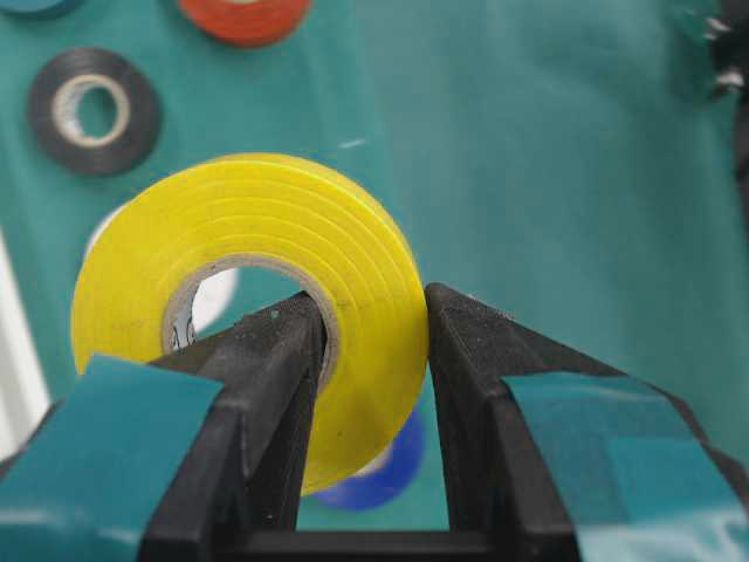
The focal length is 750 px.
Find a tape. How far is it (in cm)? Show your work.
Position in the image: (78, 70)
Edges: (45, 65), (140, 159)
Size in pixels = √((140 − 45)² + (159 − 65)²) = 134 px
Physical size ≈ 7.0 cm
Distance = focal length × physical size ÷ size in pixels = 750 × 7.0 ÷ 134 = 39.2 cm
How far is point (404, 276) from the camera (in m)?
0.15
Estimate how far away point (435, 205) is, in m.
0.42
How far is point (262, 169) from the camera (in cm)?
14.0
